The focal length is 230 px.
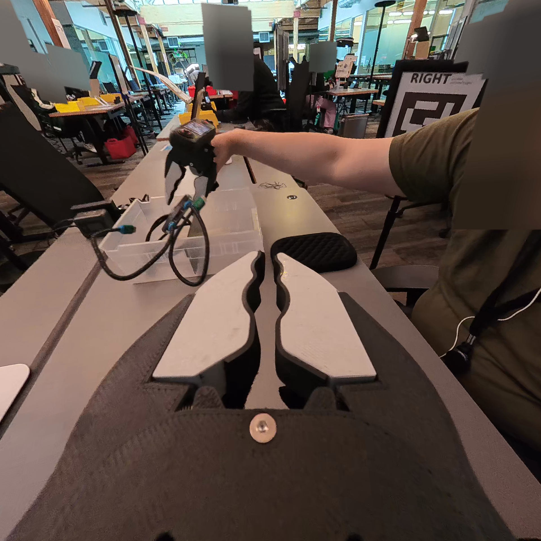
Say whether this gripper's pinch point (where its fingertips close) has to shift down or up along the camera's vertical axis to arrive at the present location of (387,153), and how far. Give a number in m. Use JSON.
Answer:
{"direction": "up", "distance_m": 0.178}

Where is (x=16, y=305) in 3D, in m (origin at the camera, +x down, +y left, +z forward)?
(0.068, 0.496, 0.443)

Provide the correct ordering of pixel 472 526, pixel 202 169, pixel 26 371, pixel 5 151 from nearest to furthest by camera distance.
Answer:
pixel 472 526, pixel 26 371, pixel 202 169, pixel 5 151

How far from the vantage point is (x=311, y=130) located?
14.234 ft

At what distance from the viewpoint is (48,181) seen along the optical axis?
834 millimetres

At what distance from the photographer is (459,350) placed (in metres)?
0.369

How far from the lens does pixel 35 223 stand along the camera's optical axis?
7.418 ft

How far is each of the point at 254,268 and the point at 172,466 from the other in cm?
7.8

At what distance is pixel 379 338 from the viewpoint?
2.96 inches

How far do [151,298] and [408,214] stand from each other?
88.88 inches

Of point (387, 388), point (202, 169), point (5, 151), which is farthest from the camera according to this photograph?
point (5, 151)

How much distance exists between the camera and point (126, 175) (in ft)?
10.707

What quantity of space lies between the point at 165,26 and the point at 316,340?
23.714ft

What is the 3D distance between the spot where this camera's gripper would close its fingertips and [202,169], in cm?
39.9

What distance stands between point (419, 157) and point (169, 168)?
1.471ft

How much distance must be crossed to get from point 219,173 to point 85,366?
0.957 m

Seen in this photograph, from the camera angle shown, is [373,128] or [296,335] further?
[373,128]

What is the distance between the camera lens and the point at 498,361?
32.6 cm

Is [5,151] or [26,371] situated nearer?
[26,371]

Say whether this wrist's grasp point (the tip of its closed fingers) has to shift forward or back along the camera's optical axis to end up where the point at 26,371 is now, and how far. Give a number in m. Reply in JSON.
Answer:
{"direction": "forward", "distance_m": 0.190}

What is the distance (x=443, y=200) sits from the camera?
1.203ft

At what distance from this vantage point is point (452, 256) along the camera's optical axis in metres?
0.402

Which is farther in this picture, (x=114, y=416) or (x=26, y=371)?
(x=26, y=371)

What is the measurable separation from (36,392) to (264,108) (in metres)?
2.282

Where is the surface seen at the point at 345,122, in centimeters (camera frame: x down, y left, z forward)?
(-241.9, -123.4, 371.6)

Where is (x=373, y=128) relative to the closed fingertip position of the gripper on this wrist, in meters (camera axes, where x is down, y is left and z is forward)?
(-2.743, -2.007, 4.267)

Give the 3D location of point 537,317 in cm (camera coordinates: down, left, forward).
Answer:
(6.0, -33.9, 28.8)
